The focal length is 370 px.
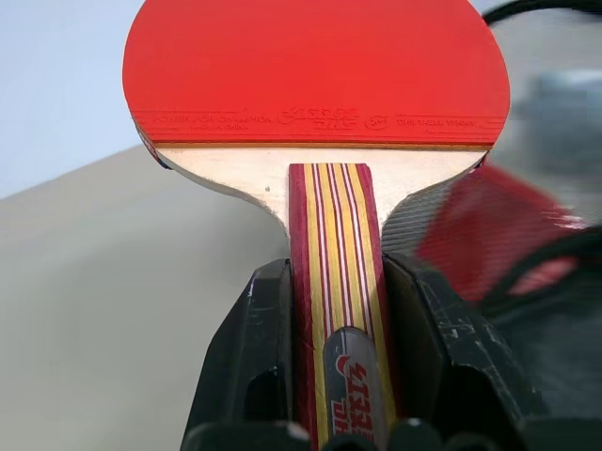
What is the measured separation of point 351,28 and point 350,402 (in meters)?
0.130

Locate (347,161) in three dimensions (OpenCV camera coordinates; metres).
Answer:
(0.016, -0.023, 0.125)

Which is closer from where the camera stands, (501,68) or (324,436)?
(324,436)

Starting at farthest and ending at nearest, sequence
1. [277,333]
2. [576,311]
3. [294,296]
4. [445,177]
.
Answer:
1. [576,311]
2. [445,177]
3. [294,296]
4. [277,333]

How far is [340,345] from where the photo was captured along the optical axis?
0.079 meters

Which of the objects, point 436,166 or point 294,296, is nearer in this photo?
point 294,296

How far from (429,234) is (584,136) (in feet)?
0.426

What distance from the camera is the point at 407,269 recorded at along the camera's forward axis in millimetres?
83

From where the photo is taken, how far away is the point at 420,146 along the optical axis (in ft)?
0.424

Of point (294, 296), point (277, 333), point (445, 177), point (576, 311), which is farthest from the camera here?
point (576, 311)

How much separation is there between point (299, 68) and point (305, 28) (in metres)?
0.018

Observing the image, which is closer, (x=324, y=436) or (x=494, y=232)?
(x=324, y=436)

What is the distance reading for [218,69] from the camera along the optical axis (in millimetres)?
130

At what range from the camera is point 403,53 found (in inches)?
5.49

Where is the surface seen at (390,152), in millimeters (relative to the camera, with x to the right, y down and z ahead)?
(31, -26, 128)

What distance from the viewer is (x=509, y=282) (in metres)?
0.199

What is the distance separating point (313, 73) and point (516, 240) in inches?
6.28

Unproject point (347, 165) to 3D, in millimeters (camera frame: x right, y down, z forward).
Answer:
(15, -20, 117)

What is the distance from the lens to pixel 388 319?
8.5 centimetres

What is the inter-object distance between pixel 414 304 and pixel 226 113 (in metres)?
0.090

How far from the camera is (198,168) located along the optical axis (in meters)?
0.121

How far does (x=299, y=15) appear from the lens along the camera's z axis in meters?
0.138
